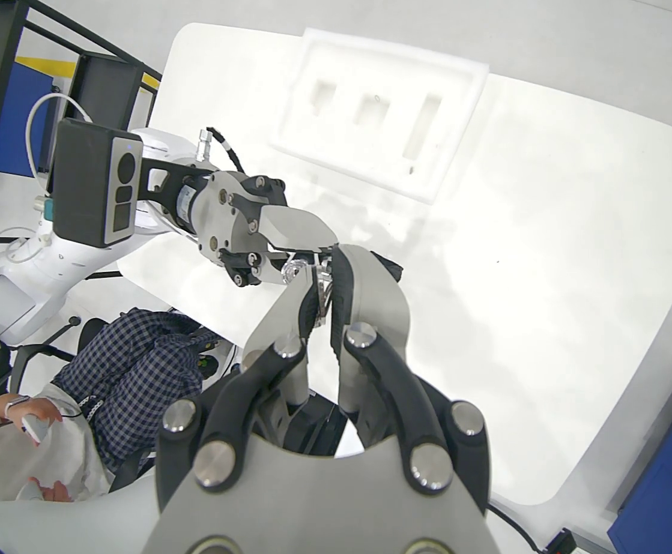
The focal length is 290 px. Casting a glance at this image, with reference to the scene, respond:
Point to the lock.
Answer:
(290, 269)

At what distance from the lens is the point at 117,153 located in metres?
0.15

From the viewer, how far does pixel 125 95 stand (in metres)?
0.86

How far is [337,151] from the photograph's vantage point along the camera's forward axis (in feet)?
1.51

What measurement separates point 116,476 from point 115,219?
98.0 centimetres

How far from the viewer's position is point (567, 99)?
38.0 centimetres

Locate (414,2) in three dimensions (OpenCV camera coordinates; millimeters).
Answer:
(285, -996, 950)

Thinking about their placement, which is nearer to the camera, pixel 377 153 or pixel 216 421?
pixel 216 421

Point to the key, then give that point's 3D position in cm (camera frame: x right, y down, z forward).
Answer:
(322, 301), at (-0.7, 1.0, 12.4)

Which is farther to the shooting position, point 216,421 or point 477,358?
point 477,358

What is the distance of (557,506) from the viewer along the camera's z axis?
97.6 centimetres

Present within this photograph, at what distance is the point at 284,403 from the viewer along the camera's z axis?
0.08 m

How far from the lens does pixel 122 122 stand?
2.842 ft

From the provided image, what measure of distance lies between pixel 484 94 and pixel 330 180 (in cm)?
27.8

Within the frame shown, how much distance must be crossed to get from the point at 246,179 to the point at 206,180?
4.9 centimetres

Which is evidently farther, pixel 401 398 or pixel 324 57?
pixel 324 57

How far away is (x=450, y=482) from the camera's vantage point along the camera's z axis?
0.05 meters

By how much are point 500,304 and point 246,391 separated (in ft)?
1.48

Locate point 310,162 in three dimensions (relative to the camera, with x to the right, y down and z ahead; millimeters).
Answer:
(-49, -205, 506)
